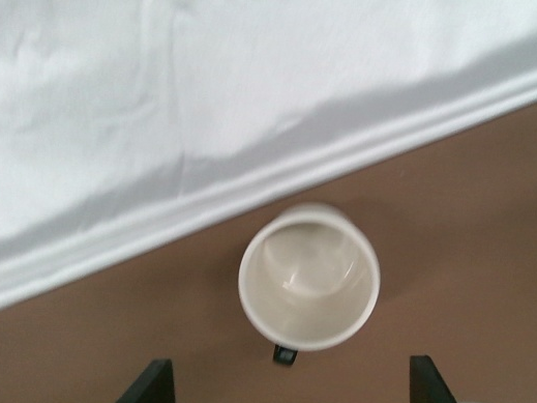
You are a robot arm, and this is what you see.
[INFO] the mug @ 309,277 approach depth from the jaw tips: 173 millimetres
